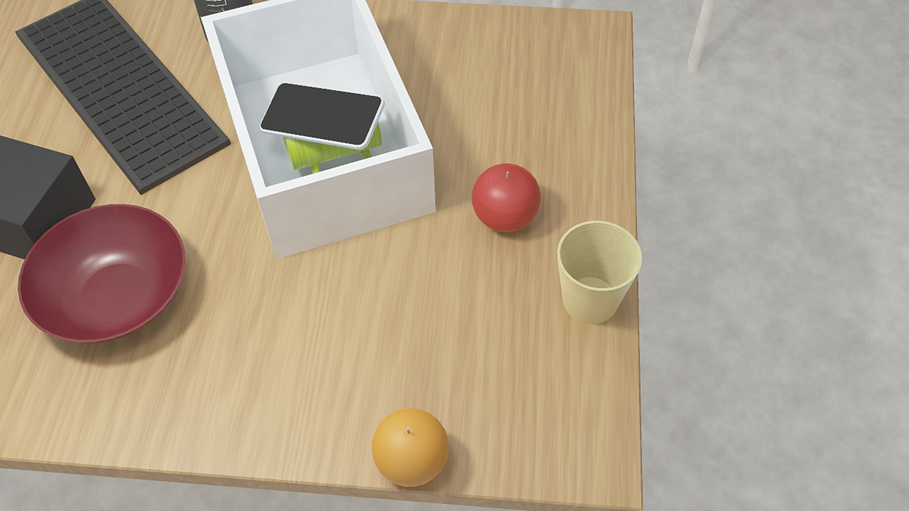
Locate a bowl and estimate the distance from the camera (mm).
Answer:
(101,273), 1131 mm

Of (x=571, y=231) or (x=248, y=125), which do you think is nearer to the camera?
(x=571, y=231)

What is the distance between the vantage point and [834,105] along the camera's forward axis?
2.374 m

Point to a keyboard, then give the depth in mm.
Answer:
[123, 92], 1273 mm

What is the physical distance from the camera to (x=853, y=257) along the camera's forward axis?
6.975 ft

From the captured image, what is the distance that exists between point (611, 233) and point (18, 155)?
27.08 inches

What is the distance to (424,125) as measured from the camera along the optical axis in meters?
1.257

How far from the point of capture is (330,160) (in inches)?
46.51

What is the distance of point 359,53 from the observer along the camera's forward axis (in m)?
1.314

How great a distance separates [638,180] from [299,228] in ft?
4.261

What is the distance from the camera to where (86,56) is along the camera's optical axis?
1311 mm

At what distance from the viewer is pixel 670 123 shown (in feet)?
7.706

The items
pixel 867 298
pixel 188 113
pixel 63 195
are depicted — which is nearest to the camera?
pixel 63 195

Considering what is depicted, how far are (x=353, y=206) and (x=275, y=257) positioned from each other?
0.114m

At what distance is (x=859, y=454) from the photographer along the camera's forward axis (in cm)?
187.4

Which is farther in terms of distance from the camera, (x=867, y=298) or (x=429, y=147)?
(x=867, y=298)

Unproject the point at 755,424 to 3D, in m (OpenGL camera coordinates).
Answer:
(0.595, -0.333, -1.912)

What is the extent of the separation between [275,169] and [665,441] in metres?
1.044

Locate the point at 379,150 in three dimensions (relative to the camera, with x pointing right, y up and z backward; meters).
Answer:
(-0.095, 0.133, -1.231)
